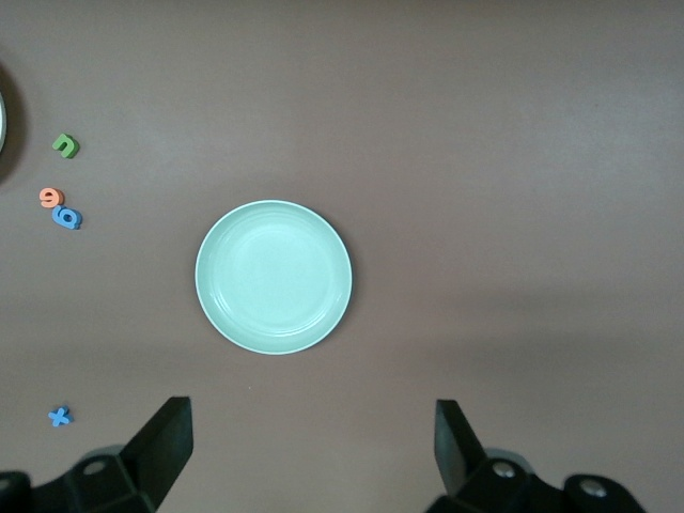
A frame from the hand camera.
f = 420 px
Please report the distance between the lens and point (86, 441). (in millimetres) 583
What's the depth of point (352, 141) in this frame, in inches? 20.6
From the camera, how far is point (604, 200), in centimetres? 52.5
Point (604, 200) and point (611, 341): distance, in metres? 0.189
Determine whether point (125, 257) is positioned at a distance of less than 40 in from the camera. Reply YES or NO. YES
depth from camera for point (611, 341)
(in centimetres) 54.8
